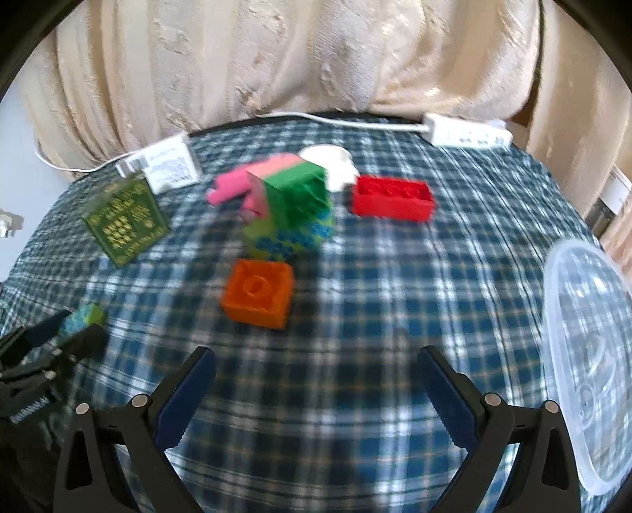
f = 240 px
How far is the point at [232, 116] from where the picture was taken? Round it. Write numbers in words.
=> thirty-seven centimetres
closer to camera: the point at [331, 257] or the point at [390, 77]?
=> the point at [331, 257]
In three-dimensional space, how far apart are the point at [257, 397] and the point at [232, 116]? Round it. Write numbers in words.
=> forty-six centimetres
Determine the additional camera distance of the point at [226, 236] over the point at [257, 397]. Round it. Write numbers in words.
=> seven centimetres
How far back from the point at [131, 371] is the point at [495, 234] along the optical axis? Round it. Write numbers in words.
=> five centimetres
